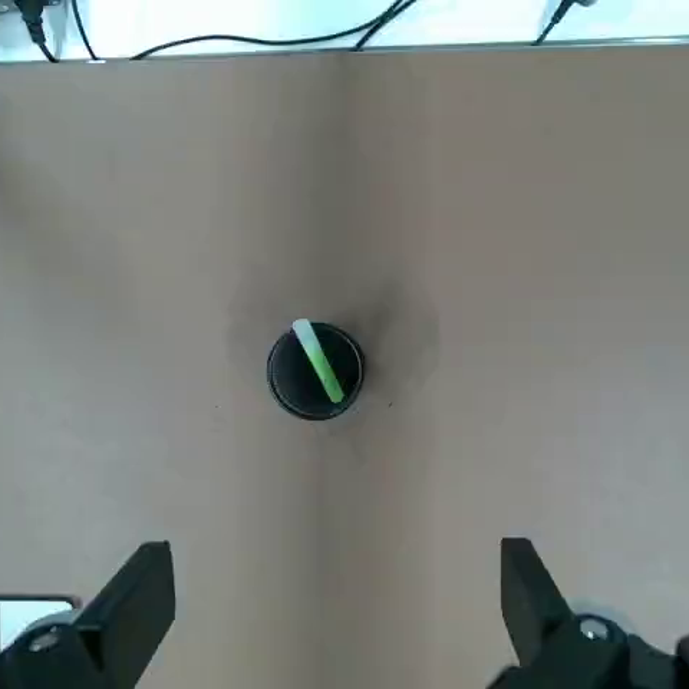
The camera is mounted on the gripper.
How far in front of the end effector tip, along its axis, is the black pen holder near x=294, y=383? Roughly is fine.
36 cm
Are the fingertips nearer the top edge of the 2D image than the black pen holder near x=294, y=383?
no
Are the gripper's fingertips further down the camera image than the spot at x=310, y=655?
no
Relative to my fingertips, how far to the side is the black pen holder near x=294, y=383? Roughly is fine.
left: 6 cm
